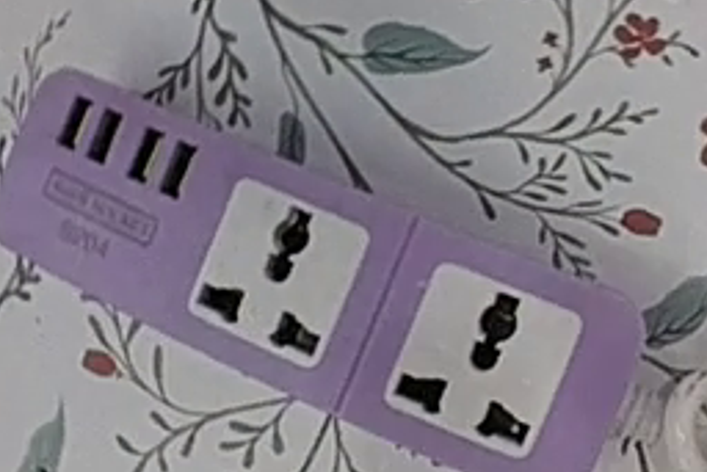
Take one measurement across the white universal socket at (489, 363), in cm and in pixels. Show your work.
Real span ~ 3.5 cm
Edge pixels: (408, 331), (560, 391)
Apparent span = sqrt((560 - 408)**2 + (391 - 331)**2) = 163 px
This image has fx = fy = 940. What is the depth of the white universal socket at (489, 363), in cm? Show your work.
Distance = focal length * real span / apparent span = 940 * 3.5 / 163 = 20.2 cm
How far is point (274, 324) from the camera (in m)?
0.20
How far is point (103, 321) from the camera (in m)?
0.24
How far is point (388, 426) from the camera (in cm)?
19.5
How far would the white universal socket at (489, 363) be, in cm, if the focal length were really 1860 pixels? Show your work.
Distance = focal length * real span / apparent span = 1860 * 3.5 / 163 = 39.9 cm
